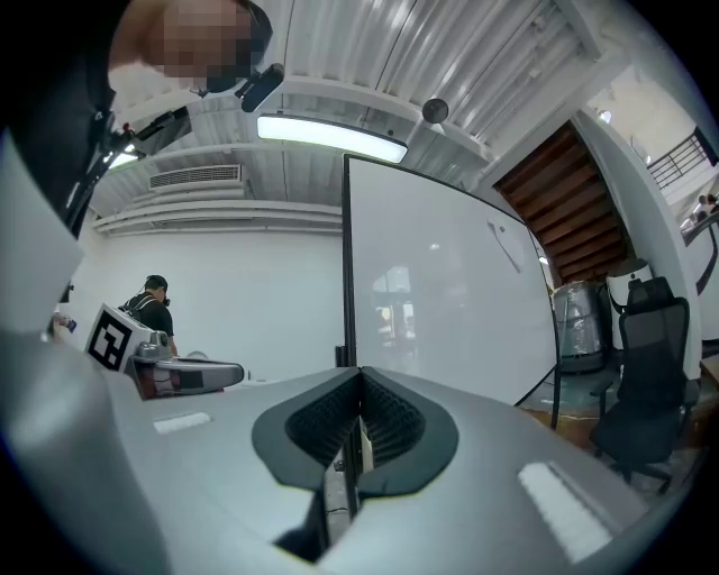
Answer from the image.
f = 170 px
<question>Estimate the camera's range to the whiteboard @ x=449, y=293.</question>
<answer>0.44 m</answer>
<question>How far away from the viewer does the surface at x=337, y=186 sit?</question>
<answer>1.94 m</answer>
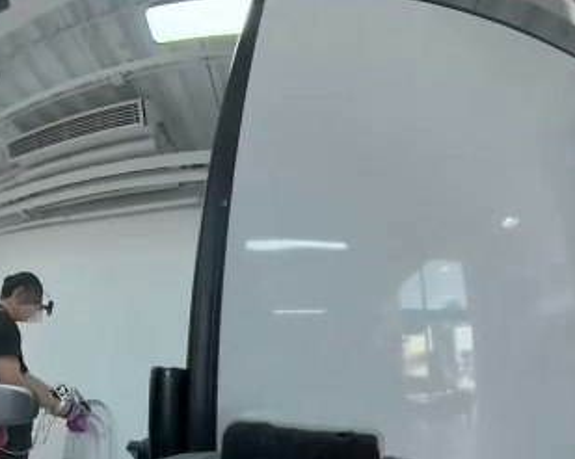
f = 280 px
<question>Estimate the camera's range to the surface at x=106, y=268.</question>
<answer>2.23 m</answer>
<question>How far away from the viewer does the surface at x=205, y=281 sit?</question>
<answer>0.18 m</answer>
